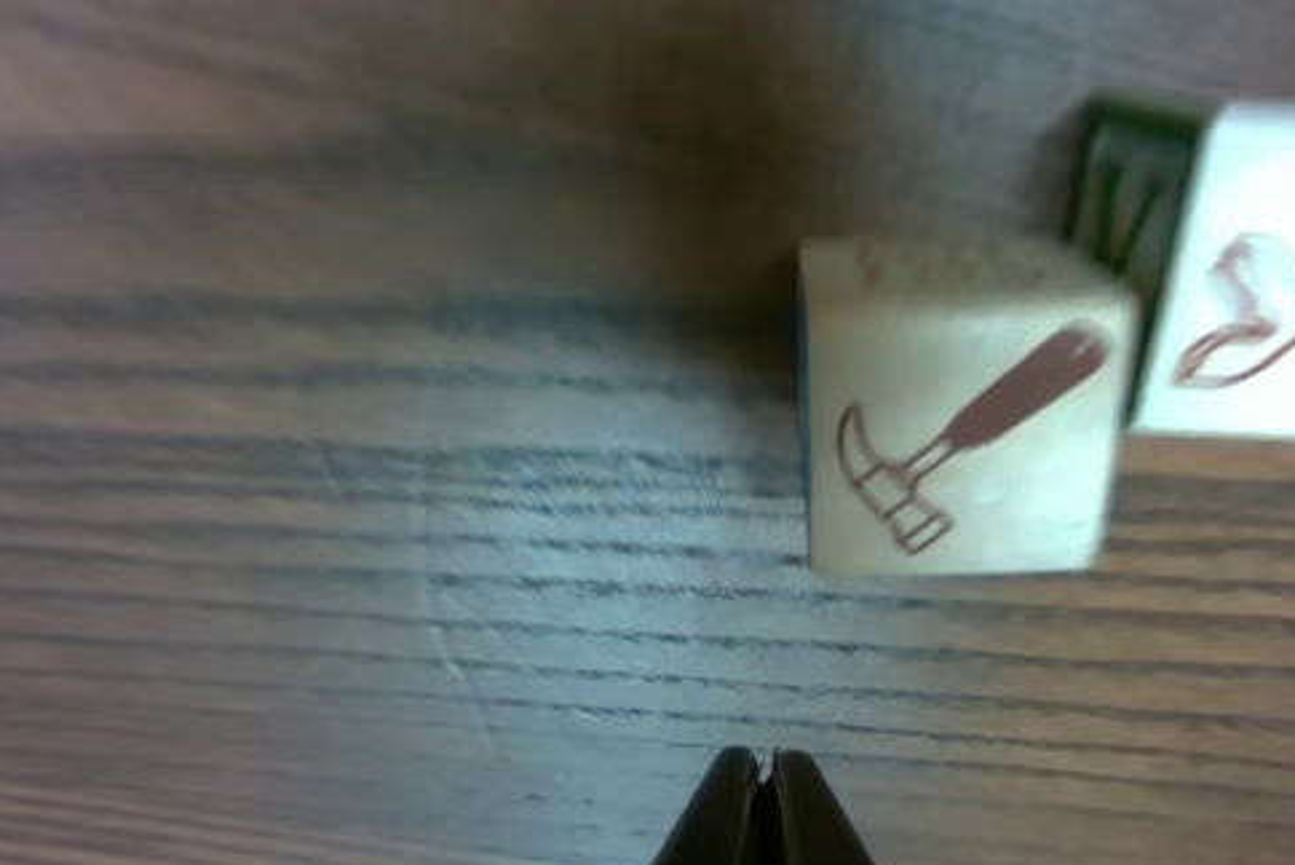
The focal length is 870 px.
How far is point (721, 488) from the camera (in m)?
0.12
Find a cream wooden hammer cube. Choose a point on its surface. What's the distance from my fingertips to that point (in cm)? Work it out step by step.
Where the fingertips would meet: pixel (758, 797), depth ≈ 9.5 cm
Cream wooden hammer cube: pixel (967, 333), depth ≈ 7.9 cm
Forward = object depth - fingertip depth = 7.9 - 9.5 = -1.6 cm
Right of the fingertips ≈ 1.9 cm
Down from the fingertips ≈ -4.8 cm
Distance = √(forward² + right² + down²) = √((-1.6)² + 1.9² + (-4.8)²) = 5.4 cm
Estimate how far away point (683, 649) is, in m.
0.13
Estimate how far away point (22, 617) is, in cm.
13.0
